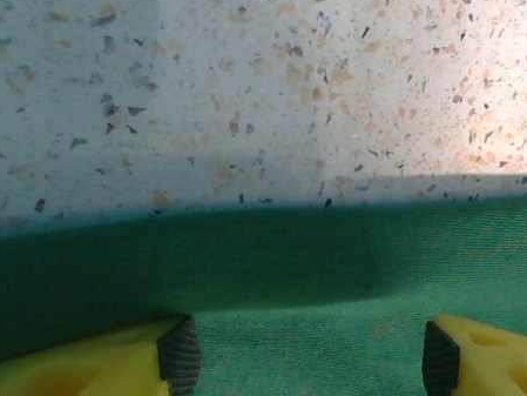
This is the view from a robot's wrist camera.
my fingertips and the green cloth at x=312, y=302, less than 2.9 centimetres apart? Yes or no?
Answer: Yes.
